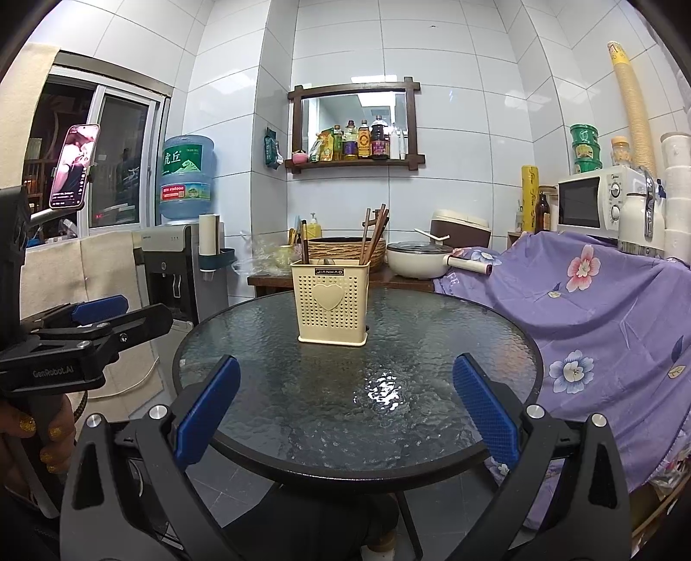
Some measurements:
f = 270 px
depth to point column 228, row 264 - 1.095 meters
estimated 3D distance, point column 423, row 89 to point column 552, row 341 - 1.432 meters
measured depth of point column 273, row 360 - 0.436 meters
proximity winner point column 552, row 341 vs point column 423, row 89 - point column 552, row 341
camera-to-point column 413, row 102 distance - 1.210 meters
